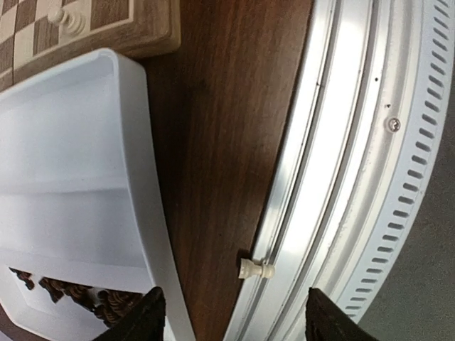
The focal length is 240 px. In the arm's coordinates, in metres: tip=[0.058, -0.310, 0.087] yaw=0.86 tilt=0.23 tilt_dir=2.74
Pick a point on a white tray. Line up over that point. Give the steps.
White tray: pixel (82, 222)
Going straight down, the gripper lands at: (244, 227)
Gap right in the picture ≈ -0.138 m
Gap up in the picture ≈ -0.004 m
Picture right, in the arm's axes = (cos(yaw), sin(yaw)) = (cos(0.86), sin(0.86)) = (0.652, 0.758)
Picture up, in the arm's axes = (-sin(yaw), cos(yaw)) = (-0.758, 0.652)
Move = gap right * picture right + gap up * picture up = -0.138 * (0.652, 0.758) + (-0.004) * (-0.758, 0.652) = (-0.087, -0.107) m
New position = tip + move = (0.058, -0.310) + (-0.087, -0.107) = (-0.029, -0.417) m
Length of the move = sqrt((-0.087)^2 + (-0.107)^2) = 0.138 m
Lined up before moving (within 0.02 m)? 0.138 >= 0.02, so no
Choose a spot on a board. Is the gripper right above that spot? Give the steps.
Board: pixel (139, 28)
Going straight down, the gripper lands at: (244, 227)
Gap right in the picture ≈ -0.062 m
Gap up in the picture ≈ 0.134 m
Picture right, in the arm's axes = (cos(yaw), sin(yaw)) = (cos(0.86), sin(0.86)) = (0.652, 0.758)
Picture up, in the arm's axes = (-sin(yaw), cos(yaw)) = (-0.758, 0.652)
Move = gap right * picture right + gap up * picture up = -0.062 * (0.652, 0.758) + 0.134 * (-0.758, 0.652) = (-0.142, 0.040) m
New position = tip + move = (0.058, -0.310) + (-0.142, 0.040) = (-0.084, -0.270) m
Length of the move = sqrt((-0.142)^2 + 0.040^2) = 0.148 m
Lined up (within 0.02 m)? 0.148 >= 0.02, so no
